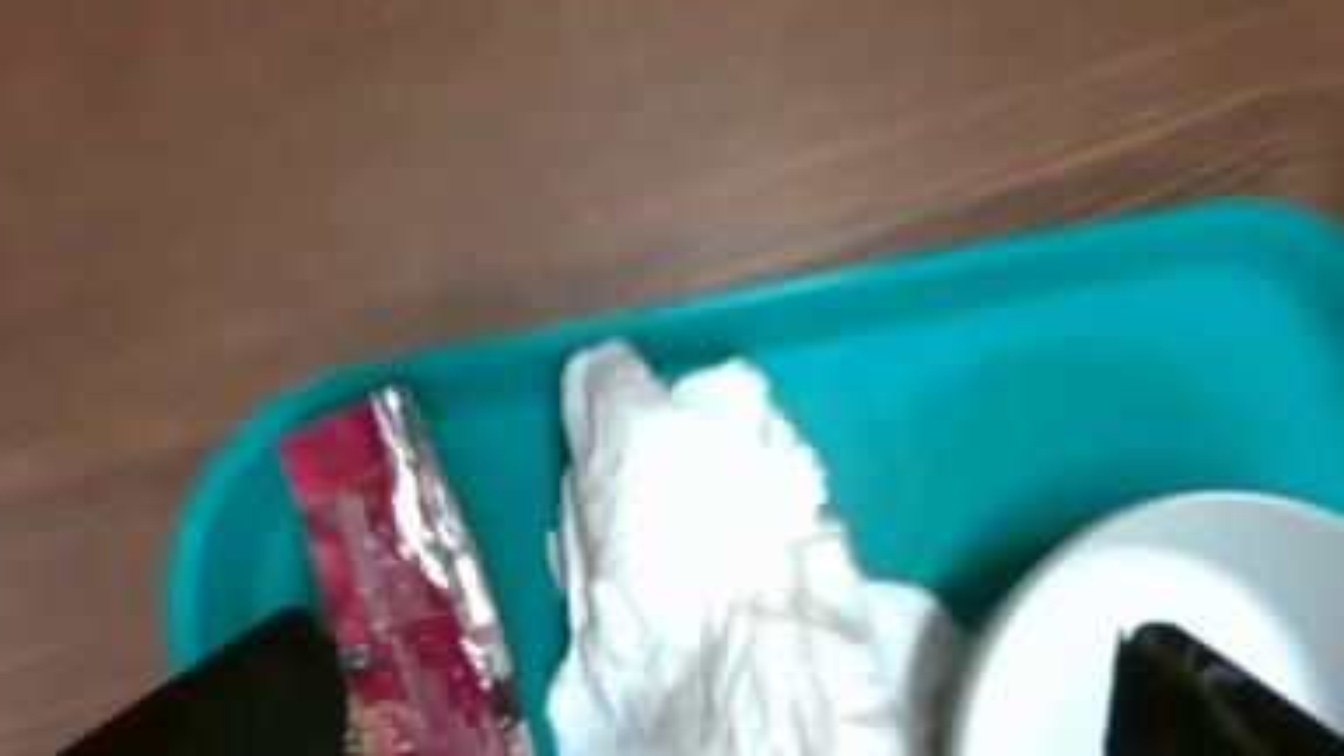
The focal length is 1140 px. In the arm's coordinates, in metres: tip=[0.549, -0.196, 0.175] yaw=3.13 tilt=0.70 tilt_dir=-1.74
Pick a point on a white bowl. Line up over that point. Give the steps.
White bowl: pixel (1237, 565)
Where the gripper would land: (635, 595)
Offset right in the image: about 0.137 m
Offset up in the image: about 0.007 m
Image right, in the arm's axes = (cos(yaw), sin(yaw)) = (cos(3.13), sin(3.13)) = (-1.000, 0.012)
Image up, in the arm's axes = (-sin(yaw), cos(yaw)) = (-0.012, -1.000)
Move = offset right * image right + offset up * image up = 0.137 * (-1.000, 0.012) + 0.007 * (-0.012, -1.000) = (-0.137, -0.005) m
Target = tip + move = (0.549, -0.196) + (-0.137, -0.005) = (0.412, -0.201) m
Distance to move = sqrt((-0.137)^2 + (-0.005)^2) = 0.137 m
Already lined up (within 0.02 m)? 0.137 >= 0.02, so no
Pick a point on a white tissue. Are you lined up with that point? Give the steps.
White tissue: pixel (754, 680)
Where the gripper would land: (635, 595)
Offset right in the image: about 0.024 m
Offset up in the image: about -0.017 m
Image right, in the arm's axes = (cos(yaw), sin(yaw)) = (cos(3.13), sin(3.13)) = (-1.000, 0.012)
Image up, in the arm's axes = (-sin(yaw), cos(yaw)) = (-0.012, -1.000)
Move = offset right * image right + offset up * image up = 0.024 * (-1.000, 0.012) + (-0.017) * (-0.012, -1.000) = (-0.024, 0.017) m
Target = tip + move = (0.549, -0.196) + (-0.024, 0.017) = (0.525, -0.179) m
Distance to move = sqrt((-0.024)^2 + 0.017^2) = 0.029 m
Lined up (within 0.02 m)? 0.029 >= 0.02, so no
